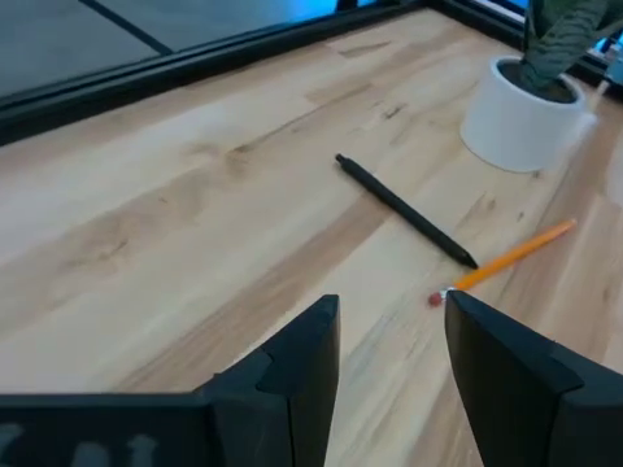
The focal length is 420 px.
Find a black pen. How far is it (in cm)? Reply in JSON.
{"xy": [352, 167], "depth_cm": 34.9}
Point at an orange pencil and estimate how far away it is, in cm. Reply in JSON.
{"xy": [531, 245], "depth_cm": 33.7}
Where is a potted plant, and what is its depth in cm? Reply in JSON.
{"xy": [525, 110], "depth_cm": 37.1}
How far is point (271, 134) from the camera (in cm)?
36.6
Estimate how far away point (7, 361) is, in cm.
19.8
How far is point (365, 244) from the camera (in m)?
0.30
